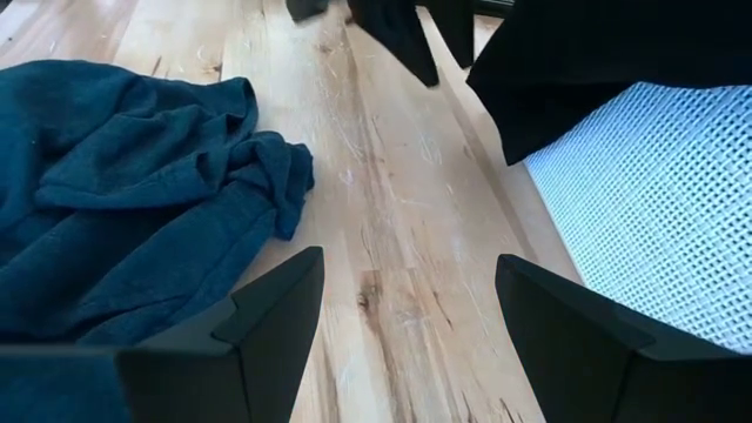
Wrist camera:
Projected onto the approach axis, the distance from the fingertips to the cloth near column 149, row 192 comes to 8.8cm.
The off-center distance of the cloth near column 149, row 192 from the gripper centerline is 12.5cm to the left.
